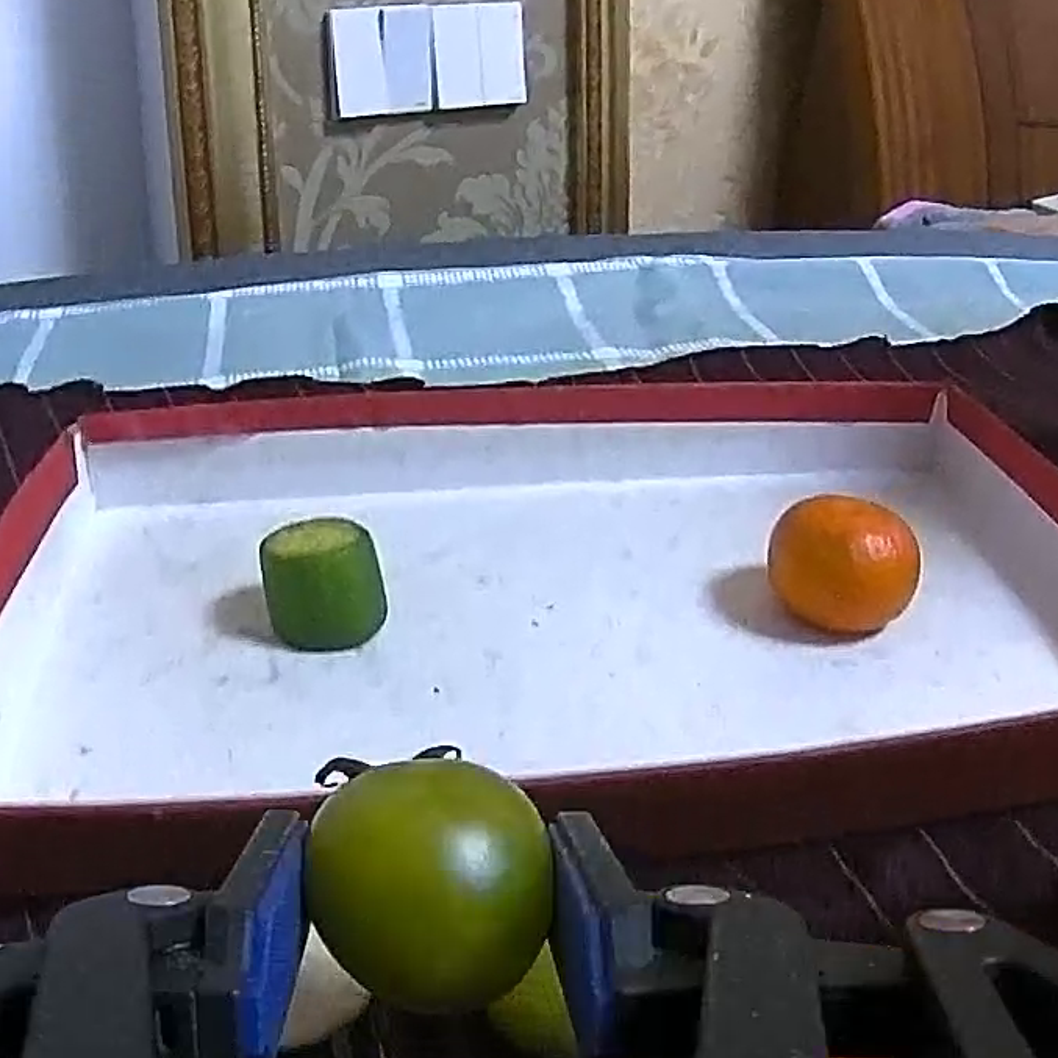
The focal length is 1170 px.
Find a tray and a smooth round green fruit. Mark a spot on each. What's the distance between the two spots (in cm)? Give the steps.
Tray: pixel (589, 630), depth ≈ 32.6 cm
Smooth round green fruit: pixel (424, 857), depth ≈ 13.3 cm
Gap in the image plane ≈ 4.8 cm
Depth gap = 32.6 - 13.3 = 19.3 cm
Distance = sqrt(gap in the image plane^2 + depth gap^2) = sqrt(4.8^2 + 19.3^2) = 19.9 cm
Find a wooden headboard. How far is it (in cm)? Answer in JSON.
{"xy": [1015, 38], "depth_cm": 110.8}
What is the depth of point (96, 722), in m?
0.29
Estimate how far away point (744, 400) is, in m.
0.40
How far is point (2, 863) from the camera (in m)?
0.23
